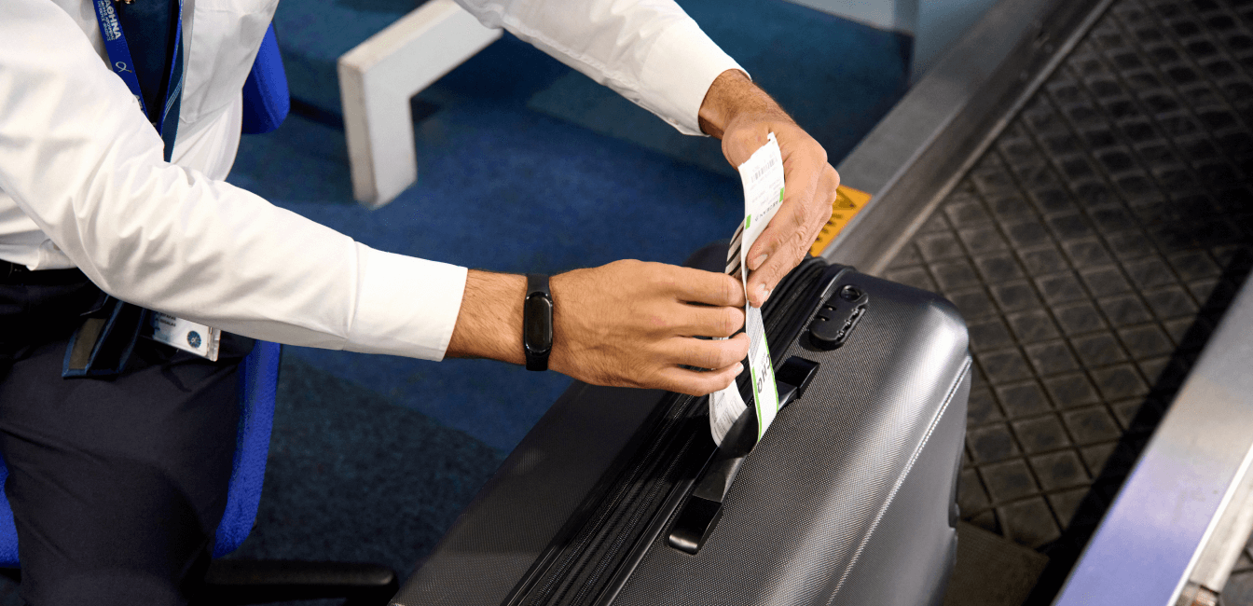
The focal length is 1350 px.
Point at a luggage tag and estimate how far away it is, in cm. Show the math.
Position in the image: (736, 263)
Endpoints: (720, 444), (772, 133)
Apparent size = √((772 - 720)² + (444 - 133)²) = 315 px
Physical size ≈ 20.7 cm
Depth = focal length · physical size / apparent size = 1350 · 20.7 / 315 = 88.7 cm
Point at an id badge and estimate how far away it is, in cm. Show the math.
Position in the image: (185, 335)
Endpoints: (149, 324), (217, 346)
Apparent size = √((217 - 149)² + (346 - 324)²) = 71 px
Physical size ≈ 5.5 cm
Depth = focal length · physical size / apparent size = 1350 · 5.5 / 71 = 104.6 cm
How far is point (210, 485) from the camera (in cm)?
104.5
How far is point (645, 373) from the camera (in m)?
0.918
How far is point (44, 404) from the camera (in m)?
1.019
